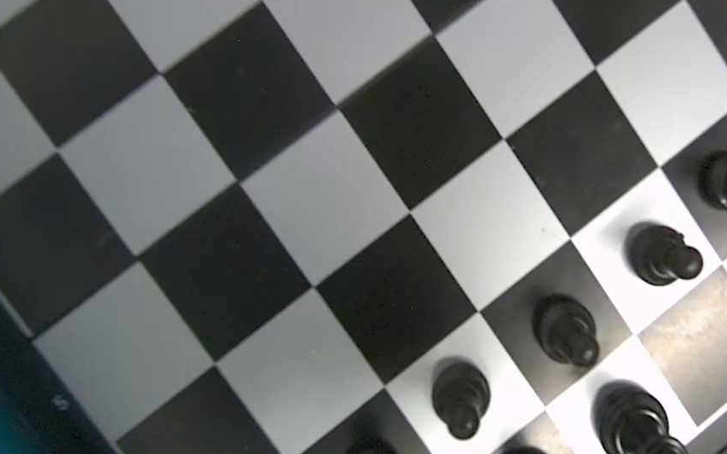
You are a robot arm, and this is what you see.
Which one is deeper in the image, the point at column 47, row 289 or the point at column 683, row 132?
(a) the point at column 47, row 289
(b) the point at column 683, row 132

(a)

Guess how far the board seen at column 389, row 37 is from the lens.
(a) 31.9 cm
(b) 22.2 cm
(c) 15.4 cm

(c)

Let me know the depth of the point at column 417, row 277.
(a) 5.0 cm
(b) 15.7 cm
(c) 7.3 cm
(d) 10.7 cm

(b)

